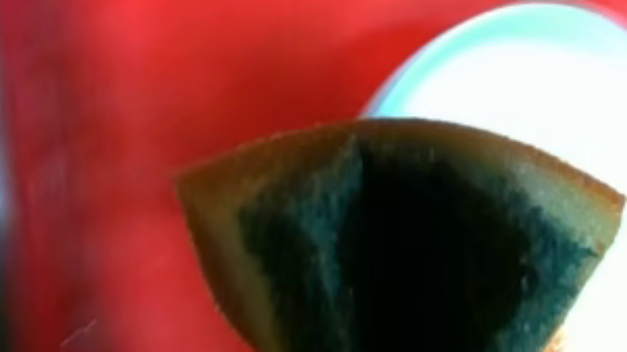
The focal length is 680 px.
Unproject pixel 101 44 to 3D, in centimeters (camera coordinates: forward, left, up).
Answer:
(16.6, 4.9, 3.1)

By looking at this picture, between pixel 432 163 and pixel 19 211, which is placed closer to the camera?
pixel 432 163

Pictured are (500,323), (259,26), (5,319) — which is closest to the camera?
(500,323)

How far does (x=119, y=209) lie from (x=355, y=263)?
0.110 metres

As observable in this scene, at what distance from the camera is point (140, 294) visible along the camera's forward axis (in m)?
0.171

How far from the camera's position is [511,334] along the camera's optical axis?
0.068m

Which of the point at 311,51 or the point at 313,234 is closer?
the point at 313,234

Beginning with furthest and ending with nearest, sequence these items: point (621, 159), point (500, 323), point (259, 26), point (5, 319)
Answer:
point (621, 159)
point (259, 26)
point (5, 319)
point (500, 323)

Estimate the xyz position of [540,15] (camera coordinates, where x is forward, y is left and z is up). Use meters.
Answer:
(0.228, -0.080, 0.056)

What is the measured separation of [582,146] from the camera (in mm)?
248

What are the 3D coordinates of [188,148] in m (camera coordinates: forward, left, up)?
(0.177, 0.031, 0.007)

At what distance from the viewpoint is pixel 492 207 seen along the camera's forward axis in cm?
7.0

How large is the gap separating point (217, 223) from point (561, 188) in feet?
0.126

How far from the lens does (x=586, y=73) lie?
0.245 metres

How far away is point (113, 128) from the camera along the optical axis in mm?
168

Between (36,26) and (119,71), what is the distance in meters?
0.020

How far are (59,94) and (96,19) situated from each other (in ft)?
0.065

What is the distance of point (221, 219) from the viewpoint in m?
0.076

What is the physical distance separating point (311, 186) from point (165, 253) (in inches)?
4.33

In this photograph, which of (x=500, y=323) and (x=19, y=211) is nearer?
(x=500, y=323)

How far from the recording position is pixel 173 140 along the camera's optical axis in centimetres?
17.5

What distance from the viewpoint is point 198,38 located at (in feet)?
0.585

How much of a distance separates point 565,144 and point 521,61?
3.8 cm
